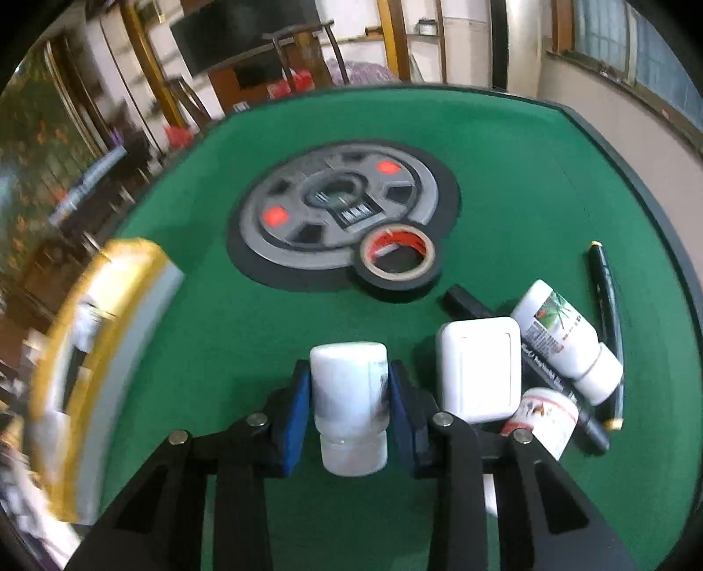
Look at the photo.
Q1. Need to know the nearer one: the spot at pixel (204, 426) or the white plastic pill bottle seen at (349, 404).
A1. The white plastic pill bottle seen at (349, 404)

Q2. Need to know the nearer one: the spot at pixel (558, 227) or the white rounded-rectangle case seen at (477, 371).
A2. The white rounded-rectangle case seen at (477, 371)

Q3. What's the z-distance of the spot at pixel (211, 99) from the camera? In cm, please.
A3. Roughly 176.5 centimetres

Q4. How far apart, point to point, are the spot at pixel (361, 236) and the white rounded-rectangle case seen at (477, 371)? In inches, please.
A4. Roughly 4.7 inches

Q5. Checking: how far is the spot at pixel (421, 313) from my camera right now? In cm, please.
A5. Roughly 16.1 centimetres

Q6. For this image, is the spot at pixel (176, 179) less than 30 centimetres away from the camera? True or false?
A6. False

